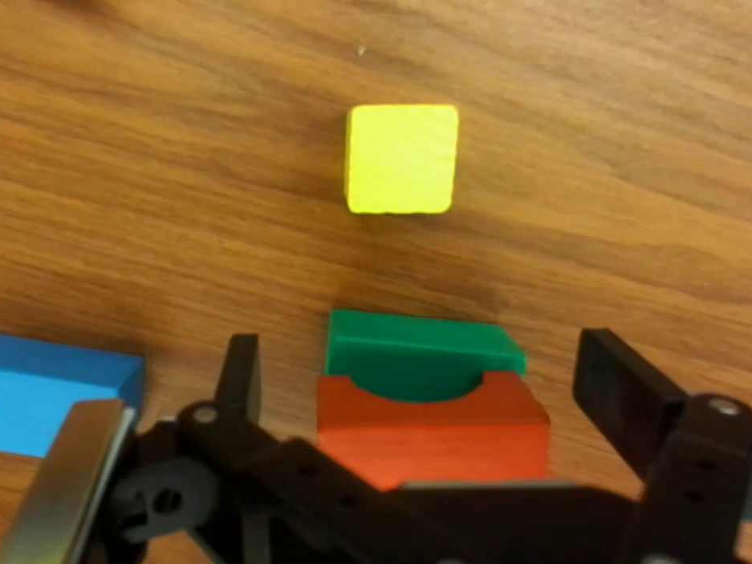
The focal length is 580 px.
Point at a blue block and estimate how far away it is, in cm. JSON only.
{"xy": [7, 381], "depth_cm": 18.1}
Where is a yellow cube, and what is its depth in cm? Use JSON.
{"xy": [401, 136], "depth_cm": 16.2}
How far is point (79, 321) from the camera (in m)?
0.209
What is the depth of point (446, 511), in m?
0.089
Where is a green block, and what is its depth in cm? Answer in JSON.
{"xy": [415, 360], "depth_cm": 18.0}
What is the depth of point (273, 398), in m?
0.217
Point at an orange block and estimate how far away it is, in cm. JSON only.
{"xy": [468, 439], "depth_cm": 15.6}
